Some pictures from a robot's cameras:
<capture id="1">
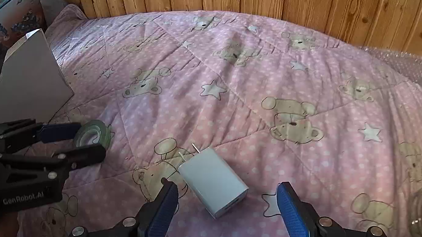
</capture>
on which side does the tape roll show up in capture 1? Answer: left
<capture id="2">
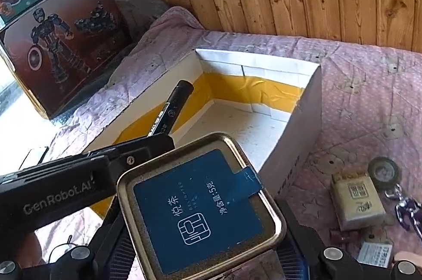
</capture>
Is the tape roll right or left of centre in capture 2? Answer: right
